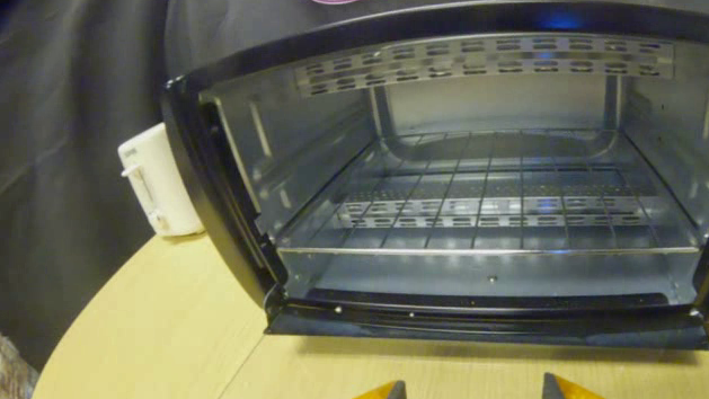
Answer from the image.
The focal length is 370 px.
1. What's the camera depth reading for pixel 581,262 in meters? Format: JSON
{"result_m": 0.199}
2. Depth ordering question: pixel 626,362 in front of pixel 264,99 relative to the camera? Format: JSON
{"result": true}
3. Is pixel 533,383 in excess of 0.07 meters from the lens? Format: JSON
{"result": true}
4. please estimate depth for pixel 579,5
(Unit: meters) Format: JSON
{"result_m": 0.090}
